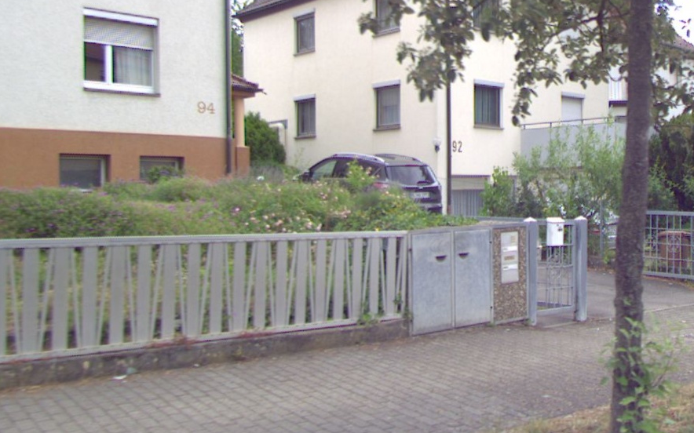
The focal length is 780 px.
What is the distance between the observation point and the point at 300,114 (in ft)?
88.8

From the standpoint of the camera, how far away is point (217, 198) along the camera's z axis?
9377 mm

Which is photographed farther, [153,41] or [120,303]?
[153,41]

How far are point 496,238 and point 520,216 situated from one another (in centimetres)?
176

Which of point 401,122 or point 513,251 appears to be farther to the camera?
point 401,122

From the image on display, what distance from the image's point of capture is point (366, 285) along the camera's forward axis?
25.6ft

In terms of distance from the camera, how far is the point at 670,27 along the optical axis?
5.38 meters

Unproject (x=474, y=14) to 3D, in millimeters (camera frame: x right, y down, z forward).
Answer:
(749, -1136, 4483)

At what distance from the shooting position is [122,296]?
6.36 m

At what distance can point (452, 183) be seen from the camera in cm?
2183

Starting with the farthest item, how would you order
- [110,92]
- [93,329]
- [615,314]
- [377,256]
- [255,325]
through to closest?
[110,92], [615,314], [377,256], [255,325], [93,329]

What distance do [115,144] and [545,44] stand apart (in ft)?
39.6

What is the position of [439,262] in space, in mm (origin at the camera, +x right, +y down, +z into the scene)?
(966, 456, 8019)

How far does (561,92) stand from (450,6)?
21809 mm

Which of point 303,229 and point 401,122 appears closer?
point 303,229

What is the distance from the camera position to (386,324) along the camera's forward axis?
762 cm

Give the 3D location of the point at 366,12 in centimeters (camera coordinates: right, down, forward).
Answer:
(12, -111, 442)

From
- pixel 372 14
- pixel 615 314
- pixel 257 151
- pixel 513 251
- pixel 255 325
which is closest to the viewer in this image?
pixel 372 14

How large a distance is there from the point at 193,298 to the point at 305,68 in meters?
20.4

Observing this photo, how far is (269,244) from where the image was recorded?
6.99 m

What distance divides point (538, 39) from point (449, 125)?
16.1m

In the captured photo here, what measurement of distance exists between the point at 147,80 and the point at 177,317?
439 inches

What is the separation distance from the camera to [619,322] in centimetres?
906
